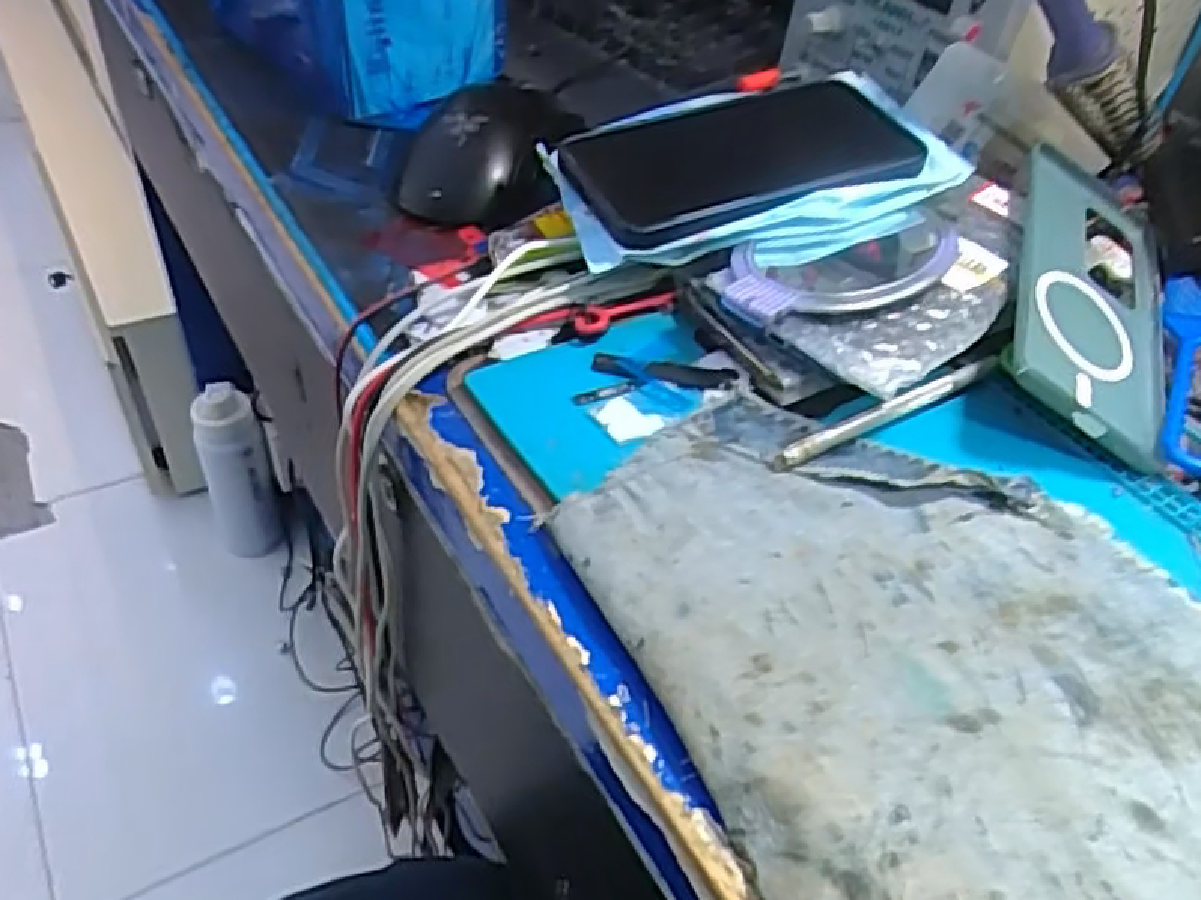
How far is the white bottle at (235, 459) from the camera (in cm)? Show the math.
Opposite edges: (212, 383), (263, 556)
True size across the line of sight ~ 23.3 cm
Apparent size = sqrt((263 - 212)**2 + (556 - 383)**2) = 180 px
Focal length ~ 960 px
Distance from the camera = focal length * true size / apparent size = 960 * 23.3 / 180 = 124.3 cm
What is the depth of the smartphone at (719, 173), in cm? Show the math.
Opposite edges: (582, 201), (893, 116)
True size across the line of sight ~ 15.0 cm
Apparent size = sqrt((893 - 582)**2 + (201 - 116)**2) = 322 px
Distance from the camera = focal length * true size / apparent size = 960 * 15.0 / 322 = 44.7 cm
